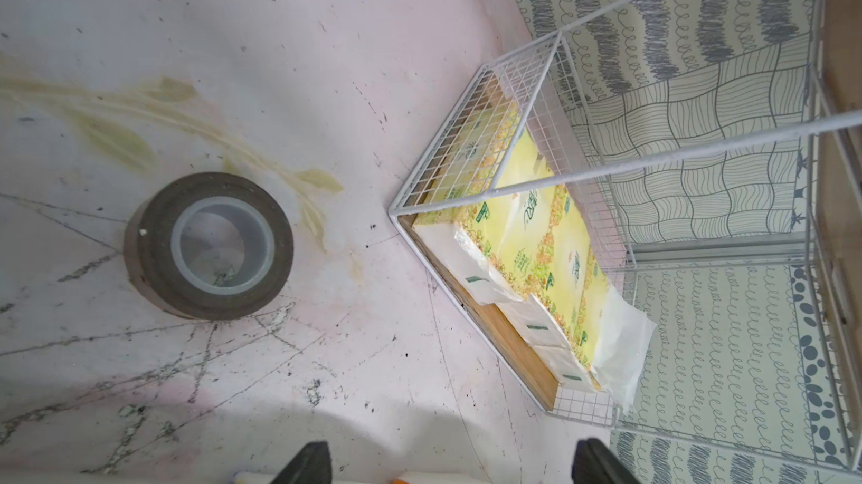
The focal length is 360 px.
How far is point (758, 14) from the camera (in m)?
0.392
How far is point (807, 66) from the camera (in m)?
0.417
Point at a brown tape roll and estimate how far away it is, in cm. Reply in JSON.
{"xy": [207, 245], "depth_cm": 15.6}
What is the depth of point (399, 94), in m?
0.262
